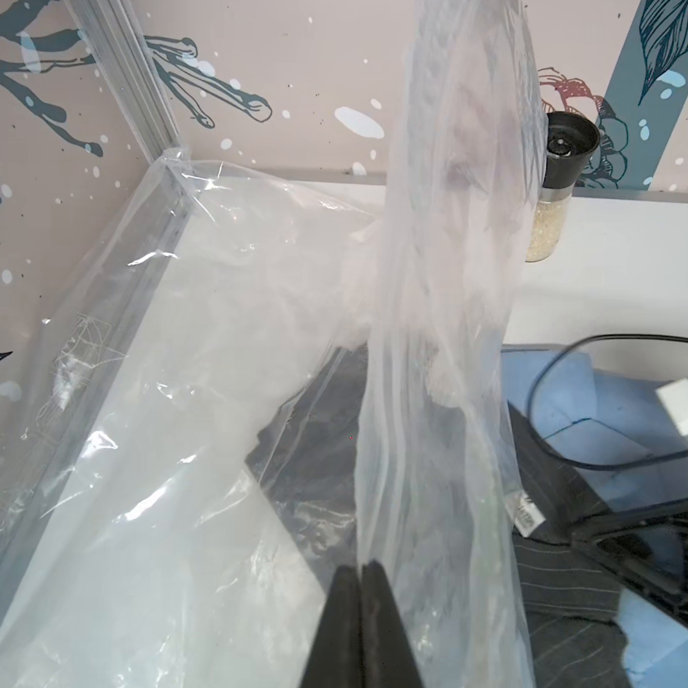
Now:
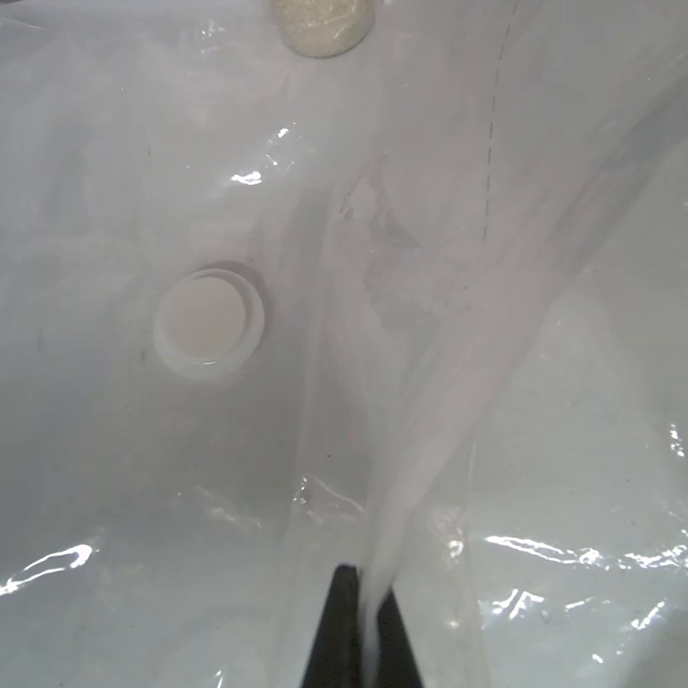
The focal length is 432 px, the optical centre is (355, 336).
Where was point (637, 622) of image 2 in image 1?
out of view
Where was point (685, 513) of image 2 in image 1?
out of view
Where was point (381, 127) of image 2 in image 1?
[556, 306]
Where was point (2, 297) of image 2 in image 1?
[332, 343]
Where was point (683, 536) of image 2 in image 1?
out of view
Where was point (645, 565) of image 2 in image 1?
out of view
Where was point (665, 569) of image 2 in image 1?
out of view
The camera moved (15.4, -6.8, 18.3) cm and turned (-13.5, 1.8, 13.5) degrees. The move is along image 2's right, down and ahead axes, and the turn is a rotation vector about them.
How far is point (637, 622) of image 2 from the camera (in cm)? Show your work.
Match in image 1: out of view, so can't triangulate
Depth ≈ 16.2 cm
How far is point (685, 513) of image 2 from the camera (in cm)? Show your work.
Match in image 1: out of view, so can't triangulate
Depth ≈ 17.0 cm
